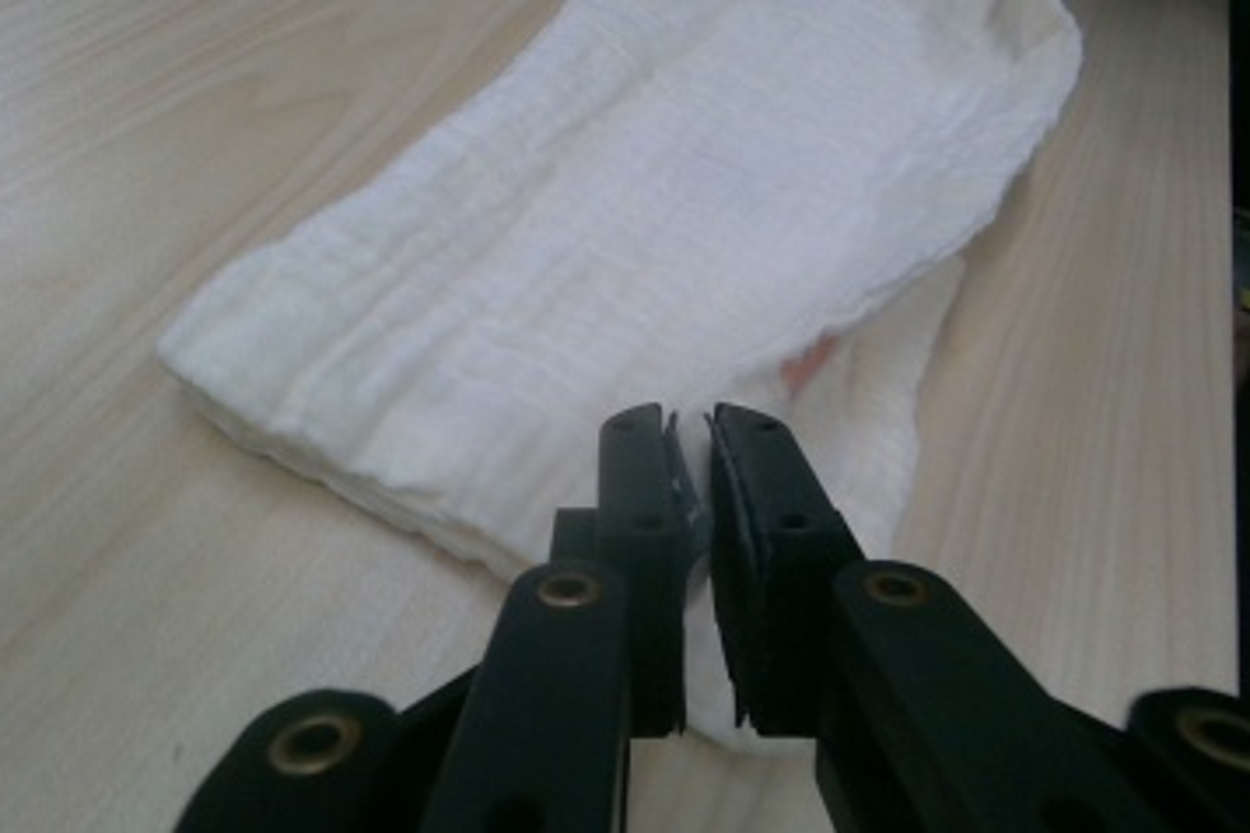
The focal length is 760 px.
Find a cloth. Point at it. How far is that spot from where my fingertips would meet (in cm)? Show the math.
Where the fingertips would meet: at (681, 470), depth ≈ 11.4 cm
Cloth: at (733, 162), depth ≈ 19.6 cm
Forward = object depth − fingertip depth = 19.6 − 11.4 = 8.2 cm
Right of the fingertips ≈ 2.1 cm
Down from the fingertips ≈ -7.4 cm
Straight-line distance = √(forward² + right² + down²) = √(8.2² + 2.1² + (-7.4)²) = 11.2 cm
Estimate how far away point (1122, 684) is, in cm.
15.0
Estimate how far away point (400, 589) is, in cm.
13.3
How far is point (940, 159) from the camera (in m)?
0.204
